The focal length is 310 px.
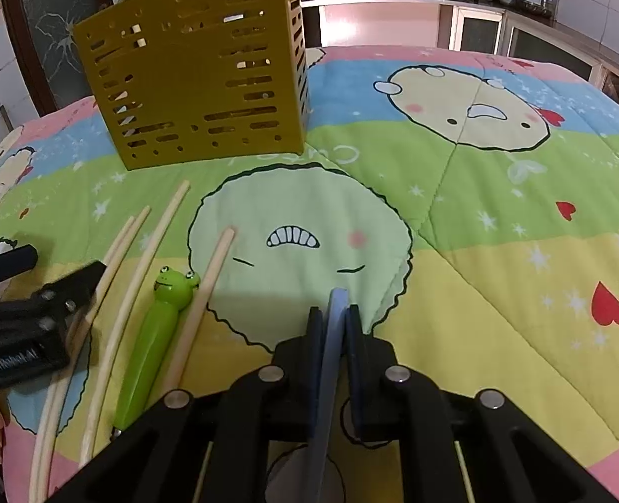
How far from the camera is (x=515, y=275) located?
0.390 ft

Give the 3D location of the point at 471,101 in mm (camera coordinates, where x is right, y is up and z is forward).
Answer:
(136, 126, 211)

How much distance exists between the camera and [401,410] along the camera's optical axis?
0.067 meters

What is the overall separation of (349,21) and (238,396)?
3.905 feet

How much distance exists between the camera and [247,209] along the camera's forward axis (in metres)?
0.164

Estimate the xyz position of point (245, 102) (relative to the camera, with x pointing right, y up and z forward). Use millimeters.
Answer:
(-41, 91, 172)

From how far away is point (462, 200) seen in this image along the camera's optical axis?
0.150 m

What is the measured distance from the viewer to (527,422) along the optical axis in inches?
1.98

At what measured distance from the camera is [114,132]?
0.188 meters

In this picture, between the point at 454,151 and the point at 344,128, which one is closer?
the point at 454,151

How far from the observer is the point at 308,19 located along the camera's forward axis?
2.779ft

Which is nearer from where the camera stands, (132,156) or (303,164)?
(303,164)

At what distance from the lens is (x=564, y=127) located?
0.597 feet

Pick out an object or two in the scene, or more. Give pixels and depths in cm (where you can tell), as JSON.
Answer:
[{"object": "thin blue-grey utensil handle", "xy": [325, 386]}, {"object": "colourful cartoon quilt", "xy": [505, 217], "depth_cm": 13.9}, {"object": "green frog-headed utensil", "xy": [156, 335], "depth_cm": 11.9}, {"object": "yellow slotted utensil holder", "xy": [195, 76], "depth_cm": 15.7}]

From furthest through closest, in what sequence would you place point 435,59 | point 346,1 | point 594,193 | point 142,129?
point 346,1 → point 435,59 → point 142,129 → point 594,193

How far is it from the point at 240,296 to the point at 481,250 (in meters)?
0.115

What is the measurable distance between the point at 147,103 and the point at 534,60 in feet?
4.905

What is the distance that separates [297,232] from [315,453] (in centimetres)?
10.0
